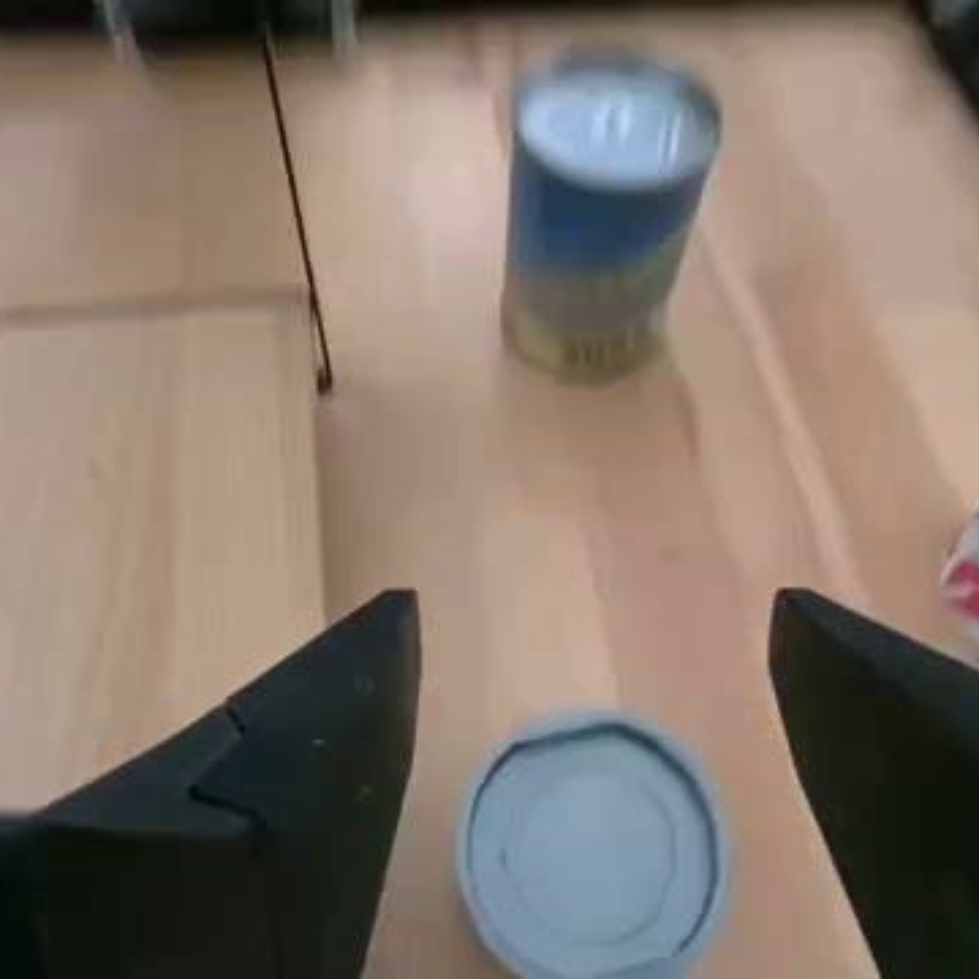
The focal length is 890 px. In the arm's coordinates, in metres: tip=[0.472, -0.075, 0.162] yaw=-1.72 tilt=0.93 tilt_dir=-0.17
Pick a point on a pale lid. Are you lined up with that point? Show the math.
Pale lid: pixel (596, 844)
Where the gripper would land if it went straight down: (550, 840)
Offset right in the picture ≈ 0.011 m
Offset up in the picture ≈ -0.001 m
Picture right, in the arm's axes = (cos(yaw), sin(yaw)) = (cos(-1.72), sin(-1.72)) = (-0.149, -0.989)
Picture up, in the arm's axes = (-sin(yaw), cos(yaw)) = (0.989, -0.149)
Move = offset right * picture right + offset up * picture up = 0.011 * (-0.149, -0.989) + (-0.001) * (0.989, -0.149) = (-0.003, -0.011) m
Goal = tip + move = (0.472, -0.075) + (-0.003, -0.011) = (0.469, -0.086) m
Distance to move = sqrt((-0.003)^2 + (-0.011)^2) = 0.011 m
Lined up (within 0.02 m)? 0.011 < 0.02, so yes
